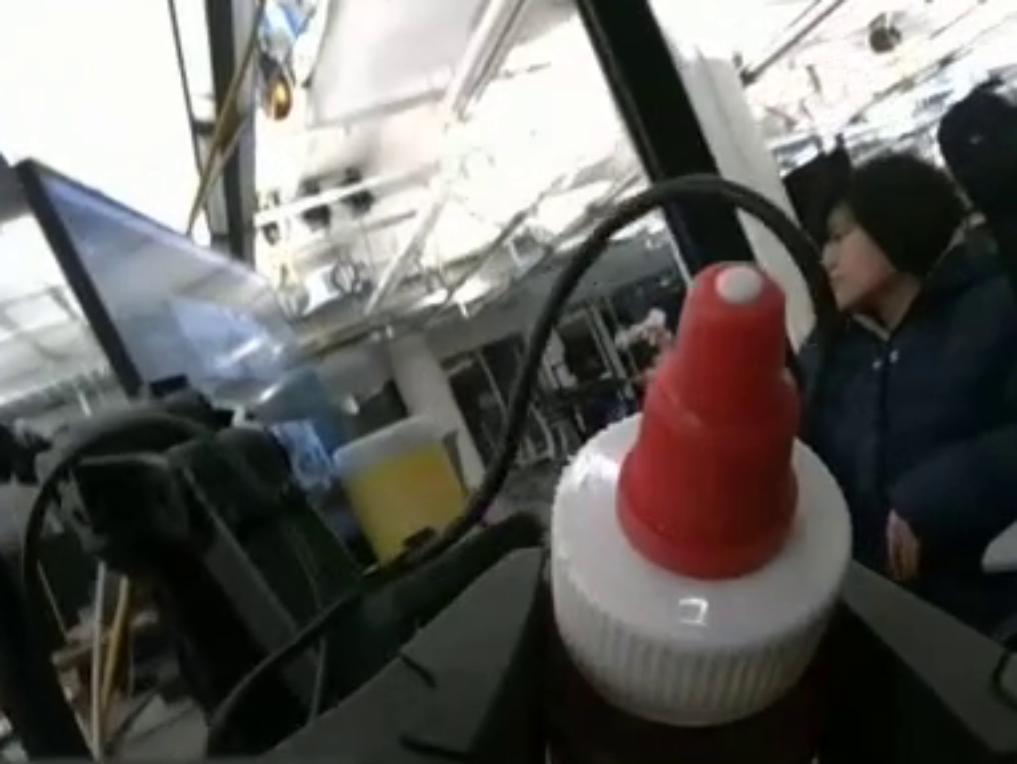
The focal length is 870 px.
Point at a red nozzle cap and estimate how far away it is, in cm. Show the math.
Pixel: (709, 464)
Edges: (704, 576), (714, 267)
Size in pixels = √((714 − 704)² + (576 − 267)²) = 309 px
Real size ≈ 2.7 cm
Distance = focal length × real size / size in pixels = 870 × 2.7 / 309 = 7.6 cm
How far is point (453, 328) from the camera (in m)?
4.729
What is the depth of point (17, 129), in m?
2.976
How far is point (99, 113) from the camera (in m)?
3.058
